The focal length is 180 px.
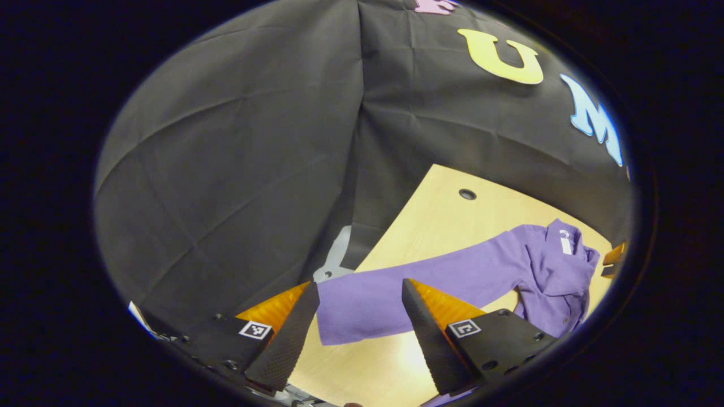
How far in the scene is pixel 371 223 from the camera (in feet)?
3.969

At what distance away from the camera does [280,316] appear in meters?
0.082

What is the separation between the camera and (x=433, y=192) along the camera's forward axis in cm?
52.1

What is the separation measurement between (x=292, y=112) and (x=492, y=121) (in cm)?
76.9

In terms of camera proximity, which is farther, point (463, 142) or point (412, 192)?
point (412, 192)

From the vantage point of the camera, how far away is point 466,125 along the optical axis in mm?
573

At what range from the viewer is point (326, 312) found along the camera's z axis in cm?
22.9

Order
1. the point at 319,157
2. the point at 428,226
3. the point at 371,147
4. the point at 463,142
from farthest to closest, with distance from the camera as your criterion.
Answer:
the point at 371,147 → the point at 319,157 → the point at 463,142 → the point at 428,226

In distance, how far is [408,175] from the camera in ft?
2.913

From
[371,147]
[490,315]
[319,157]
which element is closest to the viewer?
[490,315]

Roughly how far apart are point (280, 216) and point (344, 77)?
80.7cm

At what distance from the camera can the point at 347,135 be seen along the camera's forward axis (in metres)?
0.865

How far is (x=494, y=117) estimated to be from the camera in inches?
18.57

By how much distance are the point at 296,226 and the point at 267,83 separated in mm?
664

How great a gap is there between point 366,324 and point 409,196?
0.816 meters

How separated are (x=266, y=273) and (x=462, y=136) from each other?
1.055m

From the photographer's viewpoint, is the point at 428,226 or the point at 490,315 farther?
the point at 428,226

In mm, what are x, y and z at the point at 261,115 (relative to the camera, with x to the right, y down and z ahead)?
(-334, -343, 454)

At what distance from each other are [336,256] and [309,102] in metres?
0.995

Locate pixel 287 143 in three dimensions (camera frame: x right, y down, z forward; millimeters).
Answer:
(-279, -266, 589)

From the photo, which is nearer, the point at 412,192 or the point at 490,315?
the point at 490,315

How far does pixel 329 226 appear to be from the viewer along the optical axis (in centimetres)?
99.4

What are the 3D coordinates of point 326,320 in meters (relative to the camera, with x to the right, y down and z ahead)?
(-0.055, 0.192, 0.217)
